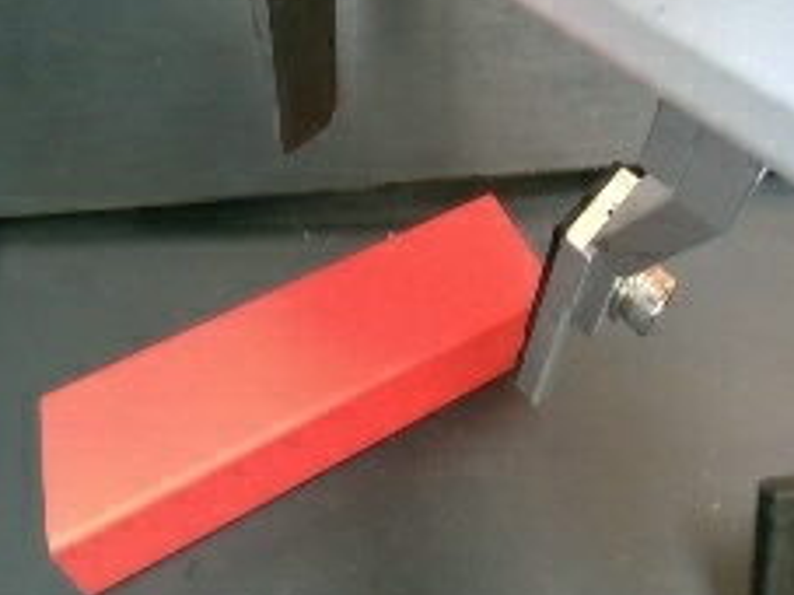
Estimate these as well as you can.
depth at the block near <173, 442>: 14.6 centimetres.
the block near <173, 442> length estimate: 14.7 centimetres.
